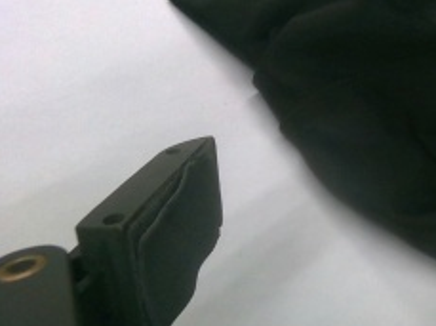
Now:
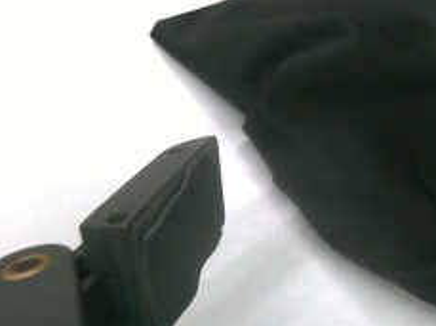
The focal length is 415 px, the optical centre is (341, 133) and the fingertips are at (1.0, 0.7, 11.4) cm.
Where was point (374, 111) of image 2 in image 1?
[377, 69]
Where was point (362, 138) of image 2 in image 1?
[365, 92]
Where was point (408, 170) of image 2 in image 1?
[408, 125]
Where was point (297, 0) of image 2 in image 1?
out of view
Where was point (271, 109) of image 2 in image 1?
[277, 65]
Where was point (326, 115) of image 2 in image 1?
[331, 71]
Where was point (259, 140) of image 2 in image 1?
[267, 93]
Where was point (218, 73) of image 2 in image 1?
[229, 31]
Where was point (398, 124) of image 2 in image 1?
[400, 83]
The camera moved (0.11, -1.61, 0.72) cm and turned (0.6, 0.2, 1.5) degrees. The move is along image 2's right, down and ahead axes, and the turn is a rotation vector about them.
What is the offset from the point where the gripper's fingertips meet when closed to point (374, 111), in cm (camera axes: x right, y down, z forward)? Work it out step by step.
Same point in image 1: (377, 69)
Lens distortion: small
Corrected for the turn = (377, 69) rotated by (-0.6, -0.2, -1.5) degrees = (374, 73)
Shift in y = 73 - 111 = -38 px
Pixels from centre = 73 - 133 = -60 px
Depth = (focal length * move down - pixels from centre * move ahead) / shift = (415 * (-1.61) - (-60) * 0.72) / (-38) = (-668.15 - (-43.2)) / (-38) = -624.95 / (-38) = 16.4 cm
Right of the camera = (x - centre x) * depth / focal length = (374 - 341) * 16.4 / 415 = 1.3 cm
Down from the camera = (y - centre y) * depth / focal length = (111 - 133) * 16.4 / 415 = -0.9 cm
From the fingertips = (right, down, depth) - fingertips = (1.3, -0.9, 16.4) - (1.0, 0.7, 11.4) = (0.3, -1.6, 5.0) cm
Between the fingers? no
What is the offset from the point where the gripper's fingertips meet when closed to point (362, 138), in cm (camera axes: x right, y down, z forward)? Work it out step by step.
Same point in image 1: (365, 92)
Lens distortion: small
Corrected for the turn = (365, 92) rotated by (-0.6, -0.2, -1.5) degrees = (363, 96)
Shift in y = 96 - 138 = -42 px
Pixels from centre = 96 - 133 = -37 px
Depth = (focal length * move down - pixels from centre * move ahead) / shift = (415 * (-1.61) - (-37) * 0.72) / (-42) = (-668.15 - (-26.64)) / (-42) = -641.51 / (-42) = 15.3 cm
Right of the camera = (x - centre x) * depth / focal length = (362 - 341) * 15.3 / 415 = 0.8 cm
Down from the camera = (y - centre y) * depth / focal length = (138 - 133) * 15.3 / 415 = 0.2 cm
From the fingertips = (right, down, depth) - fingertips = (0.8, 0.2, 15.3) - (1.0, 0.7, 11.4) = (-0.2, -0.5, 3.9) cm
Between the fingers? no
